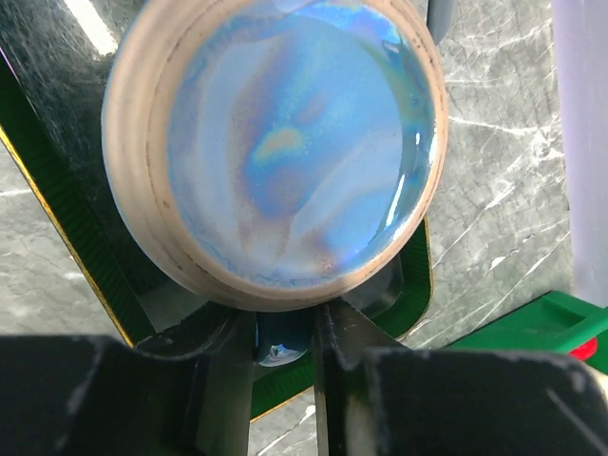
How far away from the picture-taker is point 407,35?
3.46 inches

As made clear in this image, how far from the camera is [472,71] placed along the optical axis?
0.239 meters

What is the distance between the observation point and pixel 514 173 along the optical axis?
11.35 inches

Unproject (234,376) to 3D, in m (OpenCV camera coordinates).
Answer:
(-0.017, 0.036, 0.090)

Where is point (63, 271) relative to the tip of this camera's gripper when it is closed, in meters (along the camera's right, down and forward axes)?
(-0.110, 0.002, 0.029)

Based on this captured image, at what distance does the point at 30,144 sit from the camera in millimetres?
144

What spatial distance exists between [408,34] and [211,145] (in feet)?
0.176

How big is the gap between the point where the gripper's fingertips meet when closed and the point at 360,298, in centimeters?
12.3

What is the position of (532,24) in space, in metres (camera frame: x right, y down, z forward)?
(0.154, -0.138, 0.246)

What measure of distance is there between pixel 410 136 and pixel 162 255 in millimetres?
68

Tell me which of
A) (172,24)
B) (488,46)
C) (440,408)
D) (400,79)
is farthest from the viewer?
(488,46)

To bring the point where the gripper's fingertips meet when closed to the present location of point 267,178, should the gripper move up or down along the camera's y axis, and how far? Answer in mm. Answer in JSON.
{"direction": "up", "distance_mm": 30}

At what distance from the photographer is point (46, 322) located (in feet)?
0.599

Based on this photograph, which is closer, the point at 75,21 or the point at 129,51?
the point at 129,51

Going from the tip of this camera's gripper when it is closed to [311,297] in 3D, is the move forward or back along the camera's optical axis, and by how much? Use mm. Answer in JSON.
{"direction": "back", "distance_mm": 48}

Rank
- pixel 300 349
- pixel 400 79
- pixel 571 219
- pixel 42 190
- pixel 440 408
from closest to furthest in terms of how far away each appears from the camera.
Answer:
1. pixel 440 408
2. pixel 400 79
3. pixel 300 349
4. pixel 42 190
5. pixel 571 219

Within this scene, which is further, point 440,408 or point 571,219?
point 571,219

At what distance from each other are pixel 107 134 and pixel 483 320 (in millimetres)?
347

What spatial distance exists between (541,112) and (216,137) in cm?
28.9

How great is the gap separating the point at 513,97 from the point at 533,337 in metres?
0.195

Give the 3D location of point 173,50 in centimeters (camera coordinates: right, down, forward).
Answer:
(-2.5, -3.5, 7.2)

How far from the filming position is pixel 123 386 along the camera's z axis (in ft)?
0.139

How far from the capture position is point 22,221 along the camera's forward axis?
164 millimetres

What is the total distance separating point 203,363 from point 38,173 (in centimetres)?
12.7

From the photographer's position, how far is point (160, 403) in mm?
52

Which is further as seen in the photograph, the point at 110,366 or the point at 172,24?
the point at 172,24

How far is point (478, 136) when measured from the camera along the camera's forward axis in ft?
0.853
